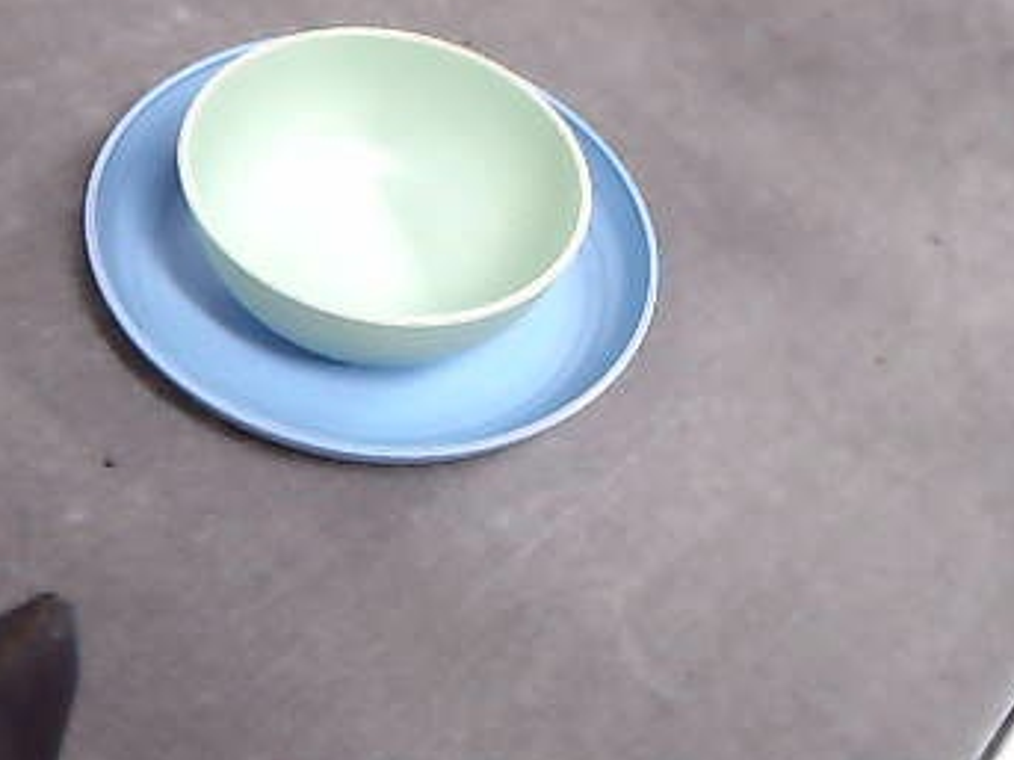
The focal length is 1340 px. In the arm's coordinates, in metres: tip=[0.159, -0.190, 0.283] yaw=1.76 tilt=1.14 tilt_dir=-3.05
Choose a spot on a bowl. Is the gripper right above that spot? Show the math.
Bowl: pixel (385, 184)
Where the gripper would land: below the picture
Gap right in the picture ~ -0.028 m
Gap up in the picture ~ 0.326 m
Picture right, in the arm's axes = (cos(yaw), sin(yaw)) = (cos(1.76), sin(1.76)) = (-0.188, 0.982)
Picture up, in the arm's axes = (-sin(yaw), cos(yaw)) = (-0.982, -0.188)
Move = gap right * picture right + gap up * picture up = -0.028 * (-0.188, 0.982) + 0.326 * (-0.982, -0.188) = (-0.315, -0.089) m
Goal = tip + move = (0.159, -0.190) + (-0.315, -0.089) = (-0.156, -0.279) m
Distance to move = sqrt((-0.315)**2 + (-0.089)**2) = 0.327 m
Lined up (within 0.02 m)? 0.327 >= 0.02, so no
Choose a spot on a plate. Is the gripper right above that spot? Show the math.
Plate: pixel (557, 344)
Where the gripper would land: below the picture
Gap right in the picture ~ 0.040 m
Gap up in the picture ~ 0.261 m
Picture right, in the arm's axes = (cos(yaw), sin(yaw)) = (cos(1.76), sin(1.76)) = (-0.188, 0.982)
Picture up, in the arm's axes = (-sin(yaw), cos(yaw)) = (-0.982, -0.188)
Move = gap right * picture right + gap up * picture up = 0.040 * (-0.188, 0.982) + 0.261 * (-0.982, -0.188) = (-0.264, -0.010) m
Goal = tip + move = (0.159, -0.190) + (-0.264, -0.010) = (-0.105, -0.200) m
Distance to move = sqrt((-0.264)**2 + (-0.010)**2) = 0.264 m
Lined up (within 0.02 m)? 0.264 >= 0.02, so no
